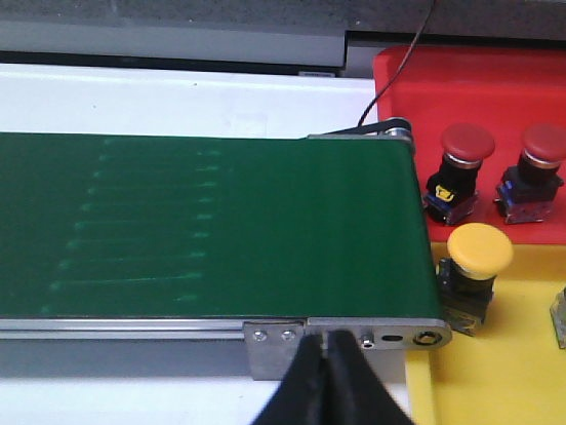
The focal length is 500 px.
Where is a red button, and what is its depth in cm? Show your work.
Location: (466, 141)
Edges: (442, 142), (494, 142)
Apparent size = 494 − 442 = 52 px
Physical size ≈ 3.6 cm
Distance from the camera = focal length × physical size / apparent size = 500 × 3.6 / 52 = 34.6 cm
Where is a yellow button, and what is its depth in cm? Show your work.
Location: (479, 246)
Edges: (460, 226), (500, 270)
Apparent size = √((500 − 460)² + (270 − 226)²) = 59 px
Physical size ≈ 3.5 cm
Distance from the camera = focal length × physical size / apparent size = 500 × 3.5 / 59 = 29.7 cm
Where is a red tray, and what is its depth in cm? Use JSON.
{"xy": [504, 89], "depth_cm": 52.7}
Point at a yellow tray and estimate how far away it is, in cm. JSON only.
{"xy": [536, 416], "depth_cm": 31.0}
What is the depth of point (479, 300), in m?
0.32
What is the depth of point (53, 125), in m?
0.47
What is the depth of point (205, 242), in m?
0.30
